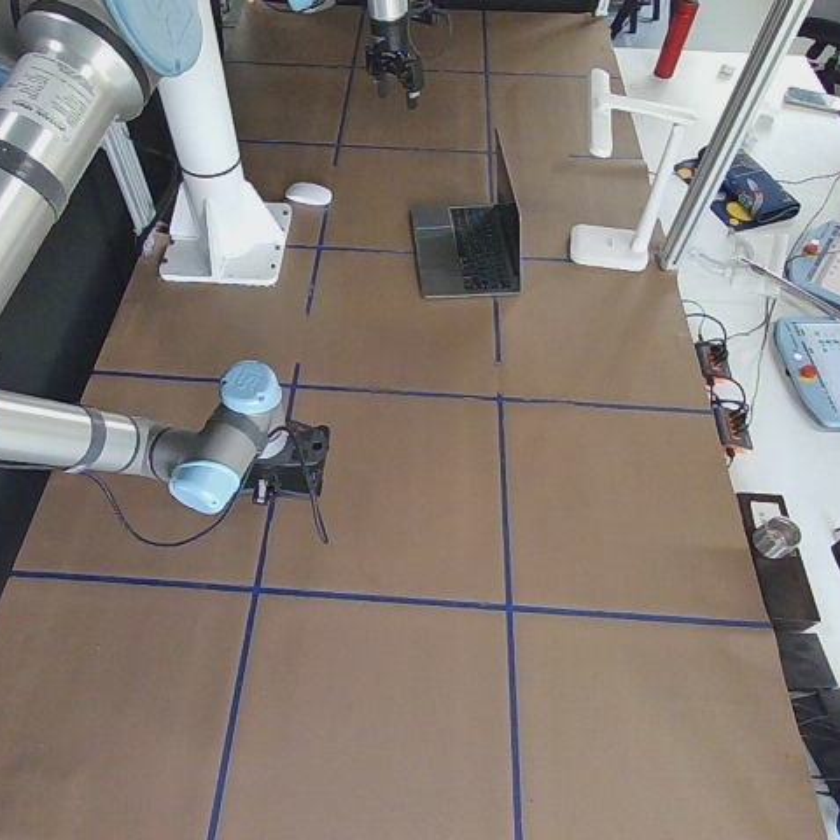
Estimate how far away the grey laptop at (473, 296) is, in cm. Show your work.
Edge pixels: (426, 298), (520, 293)
Actual size ≈ 20.5 cm
Size in the image = √((520 − 426)² + (298 − 293)²) = 94 px
Focal length ≈ 650 px
Distance from the camera = focal length × actual size / size in the image = 650 × 20.5 / 94 = 141.8 cm
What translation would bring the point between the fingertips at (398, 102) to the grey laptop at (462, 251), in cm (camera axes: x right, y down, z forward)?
15.0, 29.1, 9.7
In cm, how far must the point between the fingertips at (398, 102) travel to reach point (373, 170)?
29.4
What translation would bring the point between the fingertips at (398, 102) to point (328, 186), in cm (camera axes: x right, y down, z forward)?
-16.6, 10.1, 22.1
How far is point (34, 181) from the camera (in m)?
0.522
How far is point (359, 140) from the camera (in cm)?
172.4
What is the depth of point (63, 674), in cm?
95.3
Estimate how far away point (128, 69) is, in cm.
56.9
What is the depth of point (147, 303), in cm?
138.1
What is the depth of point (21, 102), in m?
0.526
